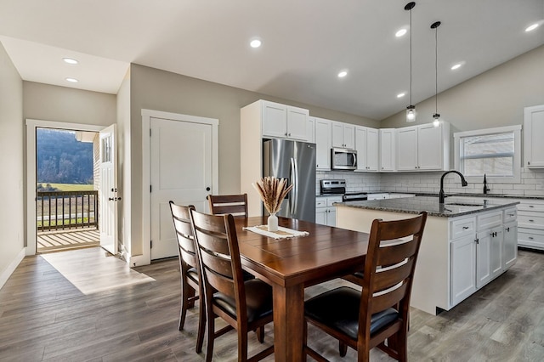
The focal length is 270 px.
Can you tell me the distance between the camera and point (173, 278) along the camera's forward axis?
3.10 m

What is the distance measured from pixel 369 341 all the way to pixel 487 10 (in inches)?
175

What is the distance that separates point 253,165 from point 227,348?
8.83 ft

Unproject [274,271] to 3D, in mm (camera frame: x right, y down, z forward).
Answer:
(13, 382, 1147)

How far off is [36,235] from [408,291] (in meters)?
5.06

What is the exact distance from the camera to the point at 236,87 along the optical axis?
14.4ft

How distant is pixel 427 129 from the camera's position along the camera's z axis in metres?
5.52

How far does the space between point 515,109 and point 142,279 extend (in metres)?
6.39

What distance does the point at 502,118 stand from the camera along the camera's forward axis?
4.86 metres

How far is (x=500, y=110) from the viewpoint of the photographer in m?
4.89

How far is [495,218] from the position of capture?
2852 mm

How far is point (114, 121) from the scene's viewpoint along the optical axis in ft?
15.2

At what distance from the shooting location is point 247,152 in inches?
169

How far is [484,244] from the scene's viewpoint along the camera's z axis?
2691mm

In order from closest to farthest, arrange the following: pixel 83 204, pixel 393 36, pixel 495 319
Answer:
pixel 495 319 < pixel 393 36 < pixel 83 204

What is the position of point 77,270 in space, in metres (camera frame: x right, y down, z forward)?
(-2.42, 1.12, 3.39)

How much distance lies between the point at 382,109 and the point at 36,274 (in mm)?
6572

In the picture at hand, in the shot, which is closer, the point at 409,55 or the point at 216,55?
the point at 216,55

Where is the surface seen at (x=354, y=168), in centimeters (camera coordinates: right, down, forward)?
(168, -25, 557)

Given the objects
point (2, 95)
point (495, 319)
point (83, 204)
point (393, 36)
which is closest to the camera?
point (495, 319)

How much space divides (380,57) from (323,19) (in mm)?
1437

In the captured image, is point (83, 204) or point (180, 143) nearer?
point (180, 143)

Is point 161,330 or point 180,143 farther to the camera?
point 180,143
